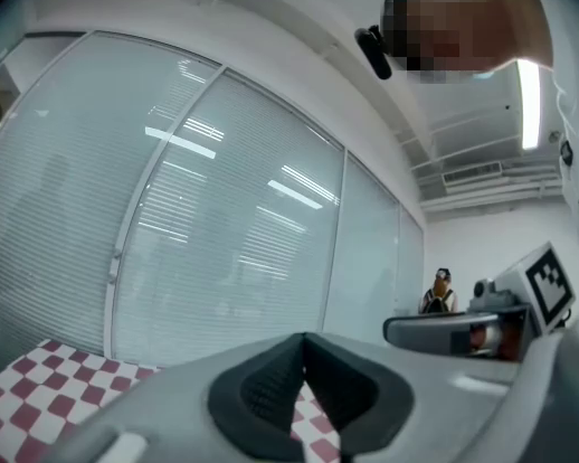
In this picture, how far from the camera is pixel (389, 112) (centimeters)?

181.9 cm

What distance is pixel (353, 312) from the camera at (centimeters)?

110.2 cm

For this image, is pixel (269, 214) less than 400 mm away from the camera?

no

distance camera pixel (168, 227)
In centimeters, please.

60.3 cm

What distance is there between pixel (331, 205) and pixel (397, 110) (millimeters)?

1919 mm

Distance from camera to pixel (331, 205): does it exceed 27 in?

yes

